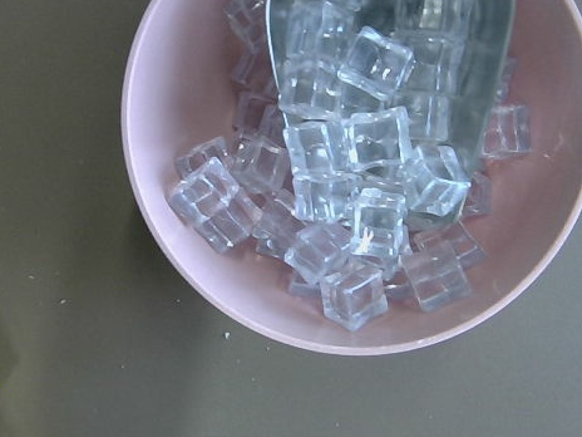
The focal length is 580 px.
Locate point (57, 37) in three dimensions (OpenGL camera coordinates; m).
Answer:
(-0.137, 0.106, -0.332)

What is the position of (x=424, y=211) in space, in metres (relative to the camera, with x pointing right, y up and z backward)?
(0.058, 0.003, -0.255)

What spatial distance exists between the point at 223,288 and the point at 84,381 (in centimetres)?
14.5

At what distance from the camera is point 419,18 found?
247 millimetres

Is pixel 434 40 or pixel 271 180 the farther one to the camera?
pixel 271 180

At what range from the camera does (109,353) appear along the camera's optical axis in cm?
34.7

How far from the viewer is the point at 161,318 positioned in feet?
1.134

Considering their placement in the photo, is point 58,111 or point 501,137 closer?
point 501,137

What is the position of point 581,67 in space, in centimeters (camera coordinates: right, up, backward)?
(12.2, 6.4, -24.6)

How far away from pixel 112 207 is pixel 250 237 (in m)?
0.096

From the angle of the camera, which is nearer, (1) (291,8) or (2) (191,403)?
(1) (291,8)

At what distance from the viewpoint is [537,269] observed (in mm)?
249

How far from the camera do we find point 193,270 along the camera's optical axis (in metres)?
0.249

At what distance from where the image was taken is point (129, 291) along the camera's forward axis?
344 millimetres

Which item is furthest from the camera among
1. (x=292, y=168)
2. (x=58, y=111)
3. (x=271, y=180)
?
(x=58, y=111)

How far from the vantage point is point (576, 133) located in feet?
0.837

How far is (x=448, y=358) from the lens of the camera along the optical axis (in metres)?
0.350

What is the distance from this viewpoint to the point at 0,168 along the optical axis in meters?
0.337

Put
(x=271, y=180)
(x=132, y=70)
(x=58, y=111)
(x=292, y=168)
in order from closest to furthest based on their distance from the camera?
1. (x=132, y=70)
2. (x=292, y=168)
3. (x=271, y=180)
4. (x=58, y=111)

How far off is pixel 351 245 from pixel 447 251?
5.0cm

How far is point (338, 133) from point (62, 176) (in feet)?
0.587

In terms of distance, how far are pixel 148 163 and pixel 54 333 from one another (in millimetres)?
151

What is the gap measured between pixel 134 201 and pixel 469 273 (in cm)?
19.1
